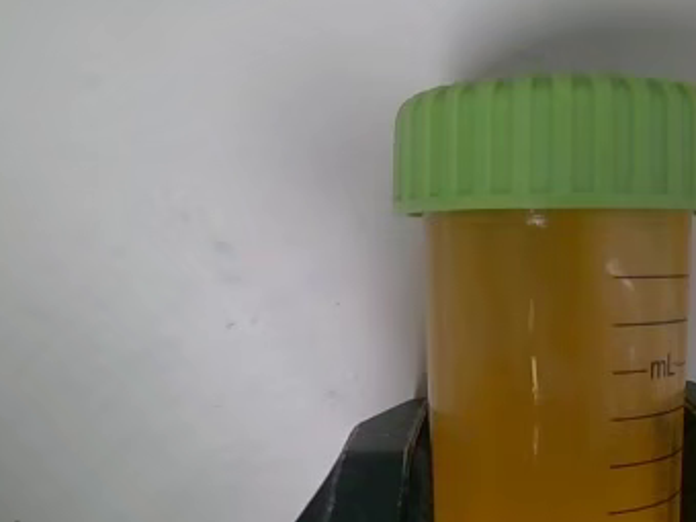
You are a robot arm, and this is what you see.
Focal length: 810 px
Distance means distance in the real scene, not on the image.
Between point (164,297) and point (230,134), the distance is 2 cm.
Between point (87,269) and point (566,187), the one more in the foreground is point (566,187).
Comparing point (641,449) and point (168,496), the more distant object is point (168,496).
The depth of point (54,512) is 11 cm.
Point (164,297) appears at a camera distance of 11 cm.
Seen from the camera, point (230,134) lies at a depth of 11 cm.
